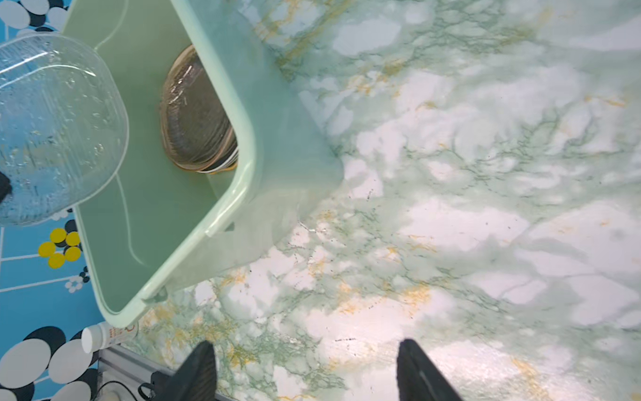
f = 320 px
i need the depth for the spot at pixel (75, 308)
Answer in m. 0.631 metres
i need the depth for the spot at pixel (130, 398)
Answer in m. 0.594 metres
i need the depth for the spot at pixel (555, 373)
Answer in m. 0.290 metres
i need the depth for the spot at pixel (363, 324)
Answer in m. 0.369 metres
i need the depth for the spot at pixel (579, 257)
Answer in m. 0.282 metres
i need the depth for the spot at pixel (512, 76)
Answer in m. 0.305 metres
